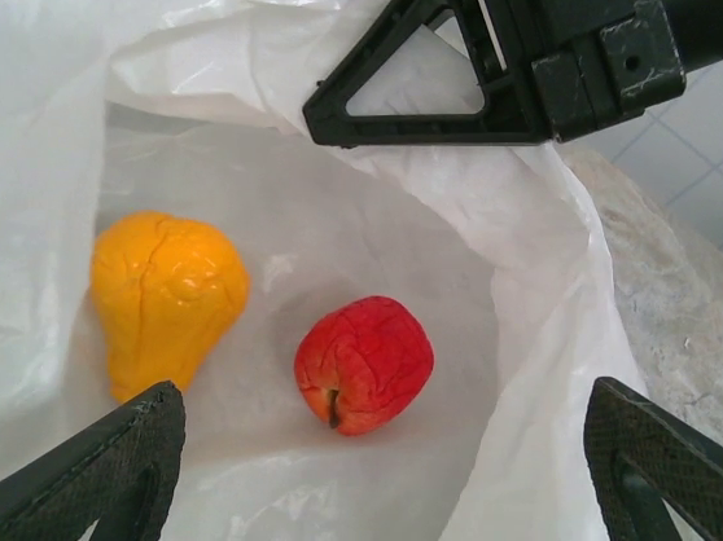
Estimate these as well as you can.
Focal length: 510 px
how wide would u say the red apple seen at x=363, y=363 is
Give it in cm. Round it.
Around 6 centimeters across.
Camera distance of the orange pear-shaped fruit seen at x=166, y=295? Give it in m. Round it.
Approximately 0.20 meters.
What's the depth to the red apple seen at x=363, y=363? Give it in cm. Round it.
Looks like 22 centimeters.
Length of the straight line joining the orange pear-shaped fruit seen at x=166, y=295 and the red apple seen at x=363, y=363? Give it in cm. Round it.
The distance is about 9 centimeters.
